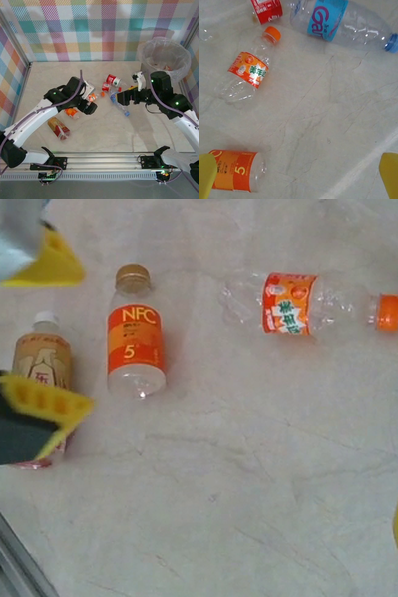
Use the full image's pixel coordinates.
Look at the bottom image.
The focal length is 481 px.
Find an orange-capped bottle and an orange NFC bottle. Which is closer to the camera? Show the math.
Orange-capped bottle: pixel (305, 304), depth ≈ 40.8 cm
Orange NFC bottle: pixel (135, 341), depth ≈ 47.2 cm
Comparison: 40.8 < 47.2
Answer: orange-capped bottle
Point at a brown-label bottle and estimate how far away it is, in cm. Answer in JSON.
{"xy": [44, 359], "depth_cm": 52.4}
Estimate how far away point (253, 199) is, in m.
0.566
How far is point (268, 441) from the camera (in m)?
0.422
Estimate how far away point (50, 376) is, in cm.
51.5
